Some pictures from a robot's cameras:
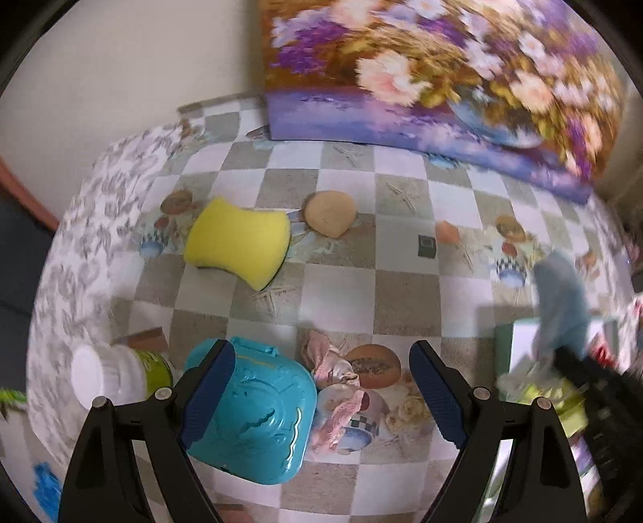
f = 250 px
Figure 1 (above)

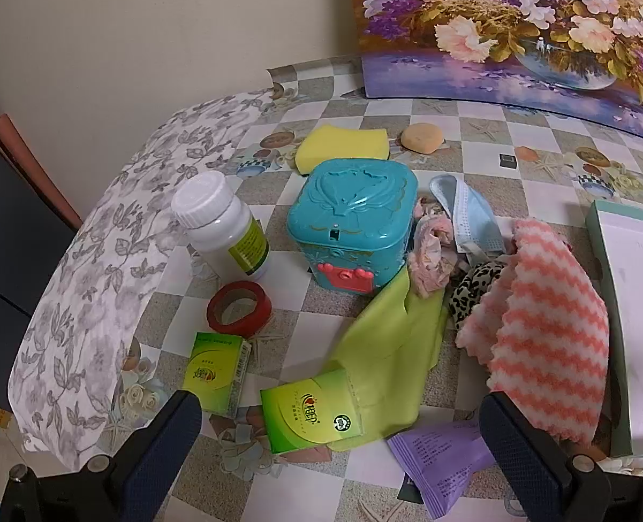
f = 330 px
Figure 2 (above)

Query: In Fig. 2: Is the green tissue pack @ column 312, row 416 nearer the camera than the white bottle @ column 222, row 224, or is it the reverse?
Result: The green tissue pack
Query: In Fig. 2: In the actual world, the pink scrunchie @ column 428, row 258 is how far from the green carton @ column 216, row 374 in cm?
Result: 18.2 centimeters
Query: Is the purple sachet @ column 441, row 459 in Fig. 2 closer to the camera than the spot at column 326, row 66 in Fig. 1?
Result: Yes
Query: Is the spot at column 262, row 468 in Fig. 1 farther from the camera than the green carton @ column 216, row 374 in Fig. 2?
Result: No
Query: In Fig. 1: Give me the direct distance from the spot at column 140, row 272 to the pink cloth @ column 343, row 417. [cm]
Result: 27.0 centimeters
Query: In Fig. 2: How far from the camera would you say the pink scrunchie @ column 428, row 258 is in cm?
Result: 23.3 centimeters
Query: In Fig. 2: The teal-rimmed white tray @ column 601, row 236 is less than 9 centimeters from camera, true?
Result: No
